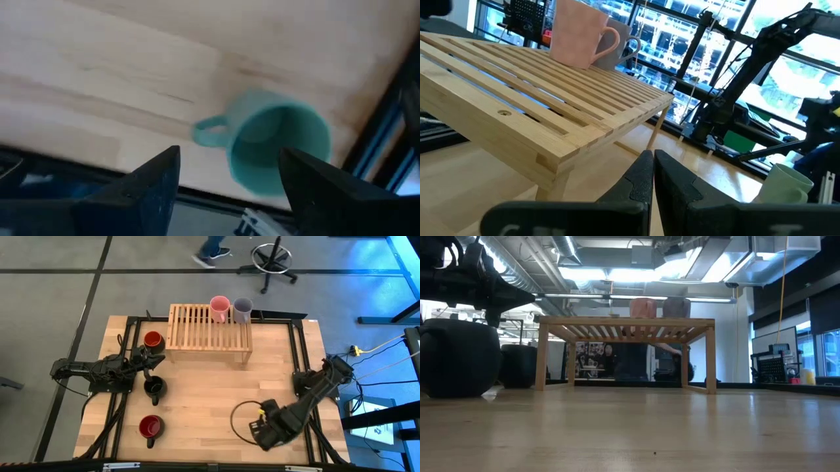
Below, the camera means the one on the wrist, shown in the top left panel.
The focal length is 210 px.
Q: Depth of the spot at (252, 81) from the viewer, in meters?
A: 0.241 m
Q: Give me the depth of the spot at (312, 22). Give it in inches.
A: 8.8 in
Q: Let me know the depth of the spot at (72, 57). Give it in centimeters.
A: 22.5 cm
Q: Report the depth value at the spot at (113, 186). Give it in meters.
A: 0.063 m
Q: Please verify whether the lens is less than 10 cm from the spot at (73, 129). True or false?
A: false
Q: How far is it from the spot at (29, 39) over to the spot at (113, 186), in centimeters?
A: 24.3 cm
